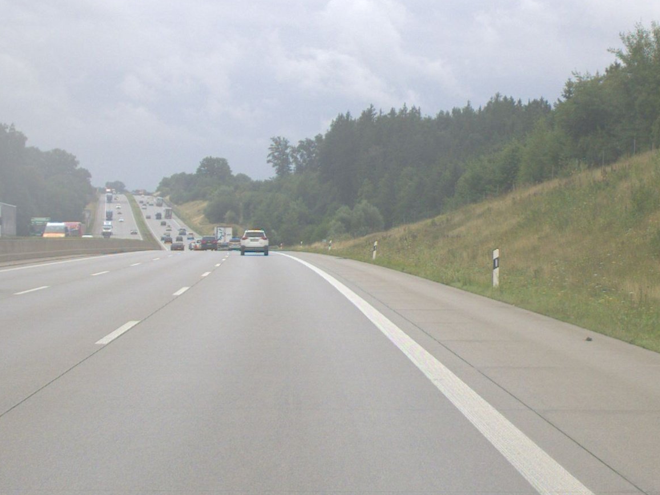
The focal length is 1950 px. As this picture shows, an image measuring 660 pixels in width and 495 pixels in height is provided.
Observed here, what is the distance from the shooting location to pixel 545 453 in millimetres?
13146

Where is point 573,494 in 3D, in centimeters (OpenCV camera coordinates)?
(137, 139, 1108)

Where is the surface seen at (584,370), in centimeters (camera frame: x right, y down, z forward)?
(267, 129, 2047)

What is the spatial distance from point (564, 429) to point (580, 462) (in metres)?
1.89

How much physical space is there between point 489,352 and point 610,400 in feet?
21.4

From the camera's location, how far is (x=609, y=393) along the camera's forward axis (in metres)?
17.8

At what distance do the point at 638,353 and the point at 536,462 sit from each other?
37.0ft

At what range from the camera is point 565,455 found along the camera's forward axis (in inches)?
515

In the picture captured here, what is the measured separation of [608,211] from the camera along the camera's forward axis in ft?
255

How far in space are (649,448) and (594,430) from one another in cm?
114

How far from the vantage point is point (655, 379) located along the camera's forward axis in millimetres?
19411

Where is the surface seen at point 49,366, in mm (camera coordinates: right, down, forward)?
(-2944, 1241, 20475)

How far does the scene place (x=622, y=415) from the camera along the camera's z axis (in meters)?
15.7

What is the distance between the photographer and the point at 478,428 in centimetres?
1468

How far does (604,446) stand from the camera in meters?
13.5

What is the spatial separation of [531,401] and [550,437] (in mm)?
2972

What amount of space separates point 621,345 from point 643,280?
23.8 m

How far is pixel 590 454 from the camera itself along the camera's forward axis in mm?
12960
